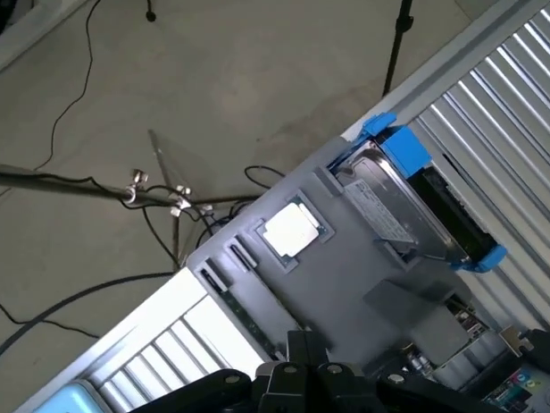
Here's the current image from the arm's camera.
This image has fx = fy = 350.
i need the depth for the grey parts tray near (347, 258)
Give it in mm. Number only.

357

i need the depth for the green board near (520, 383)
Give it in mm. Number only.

325

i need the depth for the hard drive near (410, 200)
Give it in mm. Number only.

217

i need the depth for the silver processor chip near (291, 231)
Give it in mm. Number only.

344

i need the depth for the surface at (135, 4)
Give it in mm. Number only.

1271

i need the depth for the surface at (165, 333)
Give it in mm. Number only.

360

